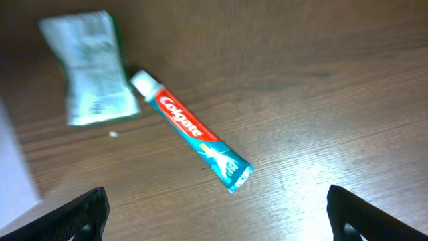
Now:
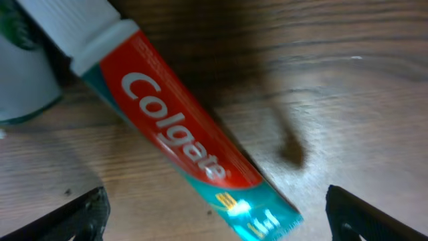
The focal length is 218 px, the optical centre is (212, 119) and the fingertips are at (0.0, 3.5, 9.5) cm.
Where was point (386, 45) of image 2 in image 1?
[257, 78]
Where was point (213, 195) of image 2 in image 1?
[197, 144]
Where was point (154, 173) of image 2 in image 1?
[174, 147]
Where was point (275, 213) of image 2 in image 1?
[233, 159]
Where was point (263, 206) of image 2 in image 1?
[224, 153]
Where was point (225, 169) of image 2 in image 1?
[200, 131]
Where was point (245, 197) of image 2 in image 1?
[213, 146]
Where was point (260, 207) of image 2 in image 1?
[223, 153]
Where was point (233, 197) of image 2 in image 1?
[207, 146]
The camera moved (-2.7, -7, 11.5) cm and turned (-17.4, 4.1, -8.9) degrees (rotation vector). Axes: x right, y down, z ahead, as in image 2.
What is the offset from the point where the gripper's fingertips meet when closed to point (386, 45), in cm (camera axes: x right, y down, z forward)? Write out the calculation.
Match in image 1: (257, 78)
Lens distortion: small
Corrected for the turn = (257, 78) rotated by (17.4, -4.1, 8.9) degrees = (257, 12)
Parallax in x = 257 - 386 = -129 px
Pixels from centre = 257 - 212 = 45 px
Depth = (focal length × move right - pixels from centre × move ahead) / parallax = (218 × (-2.7) - 45 × 11.5) / (-129) = (-588.6 - 517.5) / (-129) = -1106.1 / (-129) = 8.6 cm
Right of the camera ≈ 7.0 cm
Down from the camera ≈ -3.0 cm
From the fingertips = (right, down, depth) - fingertips = (7.0, -3.0, 8.6) - (0.0, 3.5, 9.5) = (7.0, -6.5, -0.9) cm
Between the fingers? no
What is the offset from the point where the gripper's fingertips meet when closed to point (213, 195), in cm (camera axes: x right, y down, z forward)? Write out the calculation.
Match in image 1: (197, 144)
Lens distortion: small
Corrected for the turn = (197, 144) rotated by (17.4, -4.1, 8.9) degrees = (182, 73)
Parallax in y = 73 - 195 = -122 px
Pixels from centre = 73 - 119 = -46 px
Depth = (focal length × move down - pixels from centre × move ahead) / parallax = (218 × (-7) - (-46) × 11.5) / (-122) = (-1526 - (-529)) / (-122) = -997 / (-122) = 8.2 cm
Right of the camera = (x - centre x) × depth / focal length = (213 - 212) × 8.2 / 218 = 0.0 cm
Down from the camera = (y - centre y) × depth / focal length = (195 - 119) × 8.2 / 218 = 2.9 cm
From the fingertips = (right, down, depth) - fingertips = (0.0, 2.9, 8.2) - (0.0, 3.5, 9.5) = (0.0, -0.6, -1.3) cm
Between the fingers? maybe
